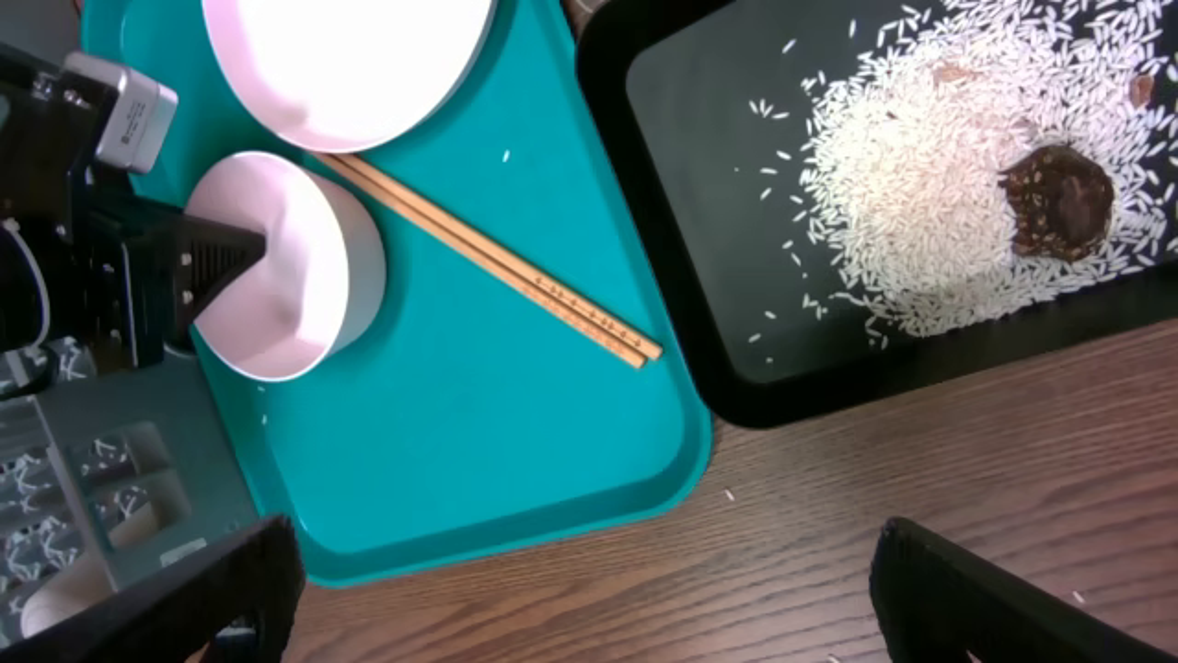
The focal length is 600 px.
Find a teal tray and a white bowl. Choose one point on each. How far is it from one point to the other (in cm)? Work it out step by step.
Teal tray: pixel (472, 441), depth ≈ 34.0 cm
White bowl: pixel (291, 312), depth ≈ 34.9 cm
Offset across the image ≈ 13.1 cm
Depth offset = 34.9 - 34.0 = 0.9 cm
Distance = √(offset across the image² + depth offset²) = √(13.1² + 0.9²) = 13.1 cm
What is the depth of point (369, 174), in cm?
33.2
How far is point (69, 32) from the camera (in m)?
0.391
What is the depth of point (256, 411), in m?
0.393
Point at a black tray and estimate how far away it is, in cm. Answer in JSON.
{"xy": [681, 85], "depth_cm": 27.1}
